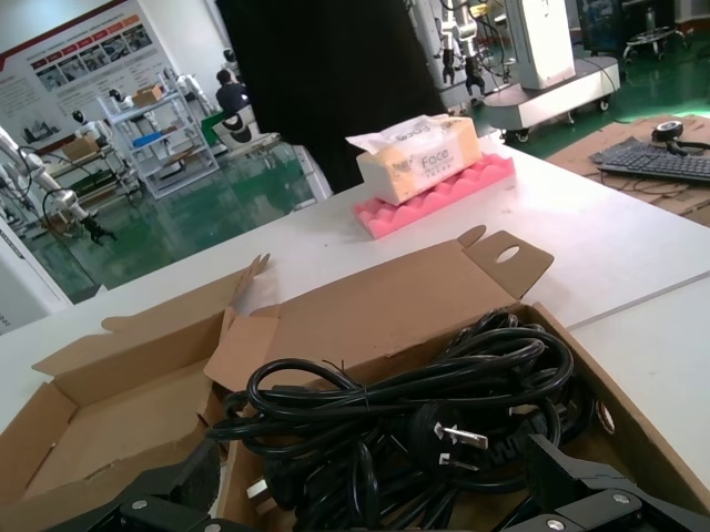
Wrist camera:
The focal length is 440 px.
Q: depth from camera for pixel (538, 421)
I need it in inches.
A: 9.8 inches.
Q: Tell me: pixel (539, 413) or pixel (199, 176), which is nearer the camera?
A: Pixel (539, 413).
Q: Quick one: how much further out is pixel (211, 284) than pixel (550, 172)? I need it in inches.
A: 5.3 inches.
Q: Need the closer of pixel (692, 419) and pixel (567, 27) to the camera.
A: Pixel (692, 419).
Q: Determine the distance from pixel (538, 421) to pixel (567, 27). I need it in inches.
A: 101.2 inches.
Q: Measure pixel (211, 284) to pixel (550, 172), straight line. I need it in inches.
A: 21.4 inches.
